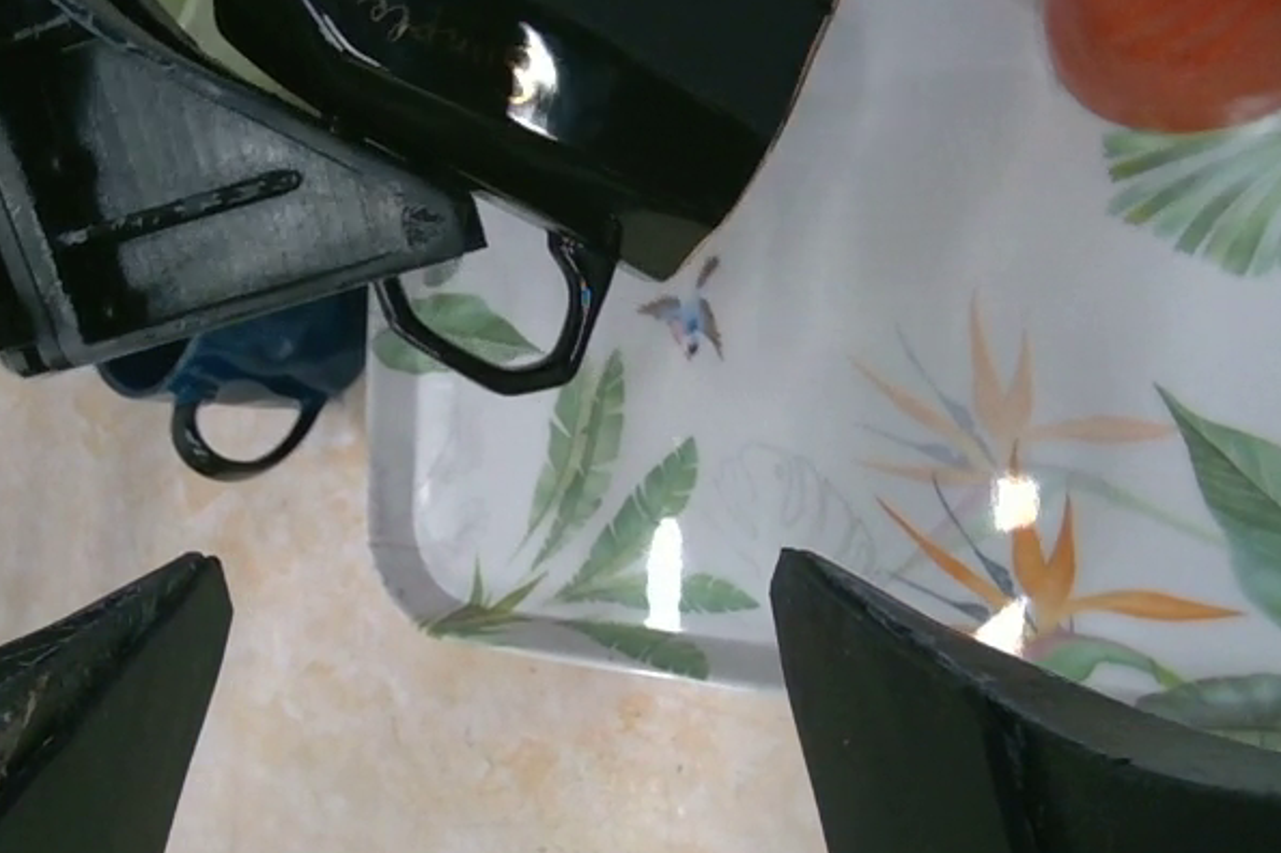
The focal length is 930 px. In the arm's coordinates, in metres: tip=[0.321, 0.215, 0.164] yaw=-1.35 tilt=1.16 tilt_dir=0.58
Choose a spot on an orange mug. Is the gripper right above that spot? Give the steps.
Orange mug: at (1211, 16)
Where the gripper would land: (830, 583)
Offset right in the image ~ 0.101 m
Offset up in the image ~ 0.106 m
Image right, in the arm's axes = (cos(yaw), sin(yaw)) = (cos(-1.35), sin(-1.35)) = (0.219, -0.976)
Image up, in the arm's axes = (-sin(yaw), cos(yaw)) = (0.976, 0.219)
Move = offset right * image right + offset up * image up = 0.101 * (0.219, -0.976) + 0.106 * (0.976, 0.219) = (0.126, -0.075) m
Goal = tip + move = (0.321, 0.215) + (0.126, -0.075) = (0.447, 0.140) m
Length of the move = sqrt(0.126**2 + (-0.075)**2) = 0.147 m
Lined up (within 0.02 m)? 0.147 >= 0.02, so no
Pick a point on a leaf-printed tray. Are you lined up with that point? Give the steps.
Leaf-printed tray: at (1028, 367)
Where the gripper would land: (830, 583)
Offset right in the image ~ 0.056 m
Offset up in the image ~ 0.053 m
Image right, in the arm's axes = (cos(yaw), sin(yaw)) = (cos(-1.35), sin(-1.35)) = (0.219, -0.976)
Image up, in the arm's axes = (-sin(yaw), cos(yaw)) = (0.976, 0.219)
Move = offset right * image right + offset up * image up = 0.056 * (0.219, -0.976) + 0.053 * (0.976, 0.219) = (0.064, -0.043) m
Goal = tip + move = (0.321, 0.215) + (0.064, -0.043) = (0.385, 0.172) m
Length of the move = sqrt(0.064**2 + (-0.043)**2) = 0.077 m
Lined up (within 0.02 m)? 0.077 >= 0.02, so no
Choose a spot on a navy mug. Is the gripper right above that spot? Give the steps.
Navy mug: at (285, 356)
Where the gripper would land: (830, 583)
Offset right in the image ~ -0.189 m
Offset up in the image ~ 0.088 m
Image right, in the arm's axes = (cos(yaw), sin(yaw)) = (cos(-1.35), sin(-1.35)) = (0.219, -0.976)
Image up, in the arm's axes = (-sin(yaw), cos(yaw)) = (0.976, 0.219)
Move = offset right * image right + offset up * image up = -0.189 * (0.219, -0.976) + 0.088 * (0.976, 0.219) = (0.044, 0.204) m
Goal = tip + move = (0.321, 0.215) + (0.044, 0.204) = (0.365, 0.419) m
Length of the move = sqrt(0.044**2 + 0.204**2) = 0.209 m
Lined up (within 0.02 m)? 0.209 >= 0.02, so no
